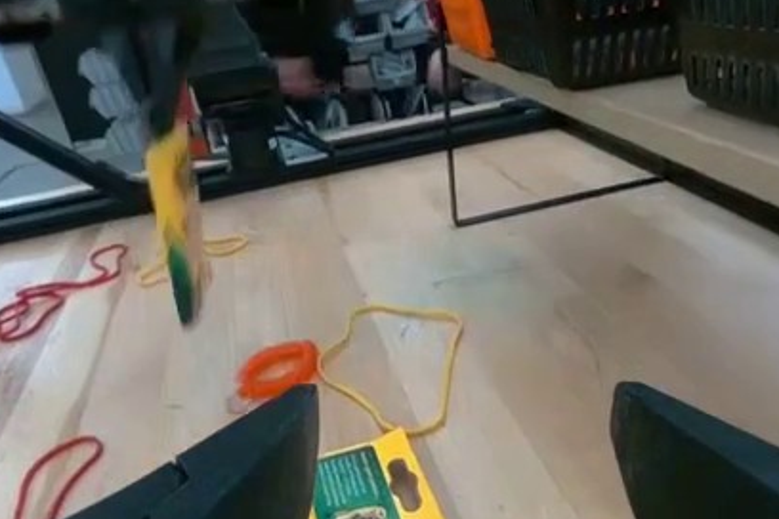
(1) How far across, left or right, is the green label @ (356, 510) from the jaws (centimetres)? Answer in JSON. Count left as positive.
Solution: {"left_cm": 3.2}
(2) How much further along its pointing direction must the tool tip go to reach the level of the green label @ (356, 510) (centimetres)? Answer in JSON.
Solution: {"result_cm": 12.8}
